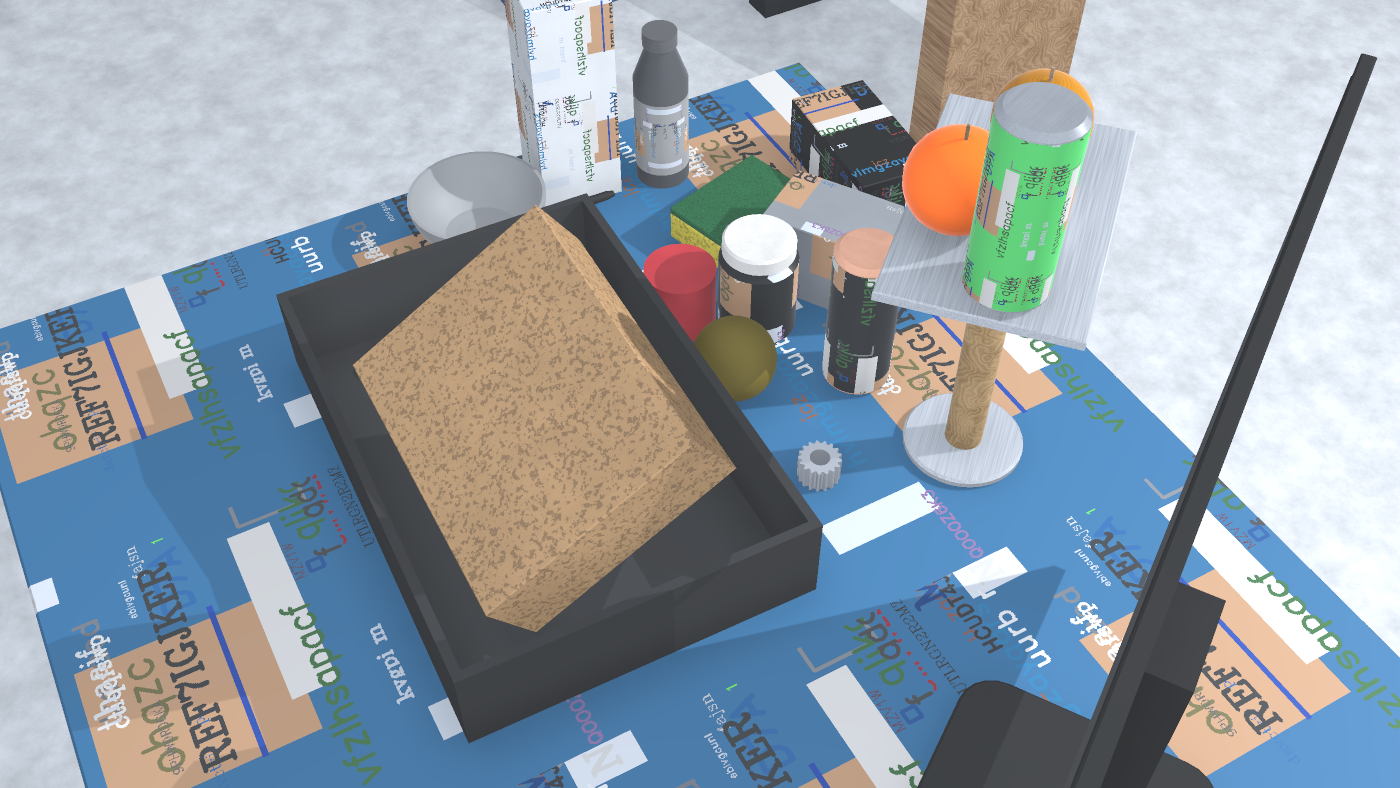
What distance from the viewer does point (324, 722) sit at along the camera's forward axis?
3.074 feet

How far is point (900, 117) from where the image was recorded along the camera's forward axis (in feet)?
8.974

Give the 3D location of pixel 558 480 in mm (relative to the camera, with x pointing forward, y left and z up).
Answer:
(904, 89, -55)

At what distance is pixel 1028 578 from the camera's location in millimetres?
1013

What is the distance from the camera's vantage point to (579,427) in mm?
910

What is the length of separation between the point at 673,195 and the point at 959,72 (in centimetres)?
134.4

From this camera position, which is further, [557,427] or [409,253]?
[409,253]

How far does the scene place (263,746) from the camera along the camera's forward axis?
925mm

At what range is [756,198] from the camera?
123.5cm

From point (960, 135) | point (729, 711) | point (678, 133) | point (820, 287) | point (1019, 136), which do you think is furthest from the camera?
point (678, 133)

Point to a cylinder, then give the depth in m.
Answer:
[685,284], 1.132 m

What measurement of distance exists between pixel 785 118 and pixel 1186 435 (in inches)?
44.25

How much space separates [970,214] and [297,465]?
539mm

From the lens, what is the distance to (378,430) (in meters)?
1.100

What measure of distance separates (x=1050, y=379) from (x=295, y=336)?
58.5 centimetres

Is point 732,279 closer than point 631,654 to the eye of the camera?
No

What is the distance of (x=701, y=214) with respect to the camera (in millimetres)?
1221

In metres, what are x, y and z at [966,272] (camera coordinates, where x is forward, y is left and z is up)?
(0.856, -0.159, 0.073)

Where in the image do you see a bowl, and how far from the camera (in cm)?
(472, 193), 126.9 cm
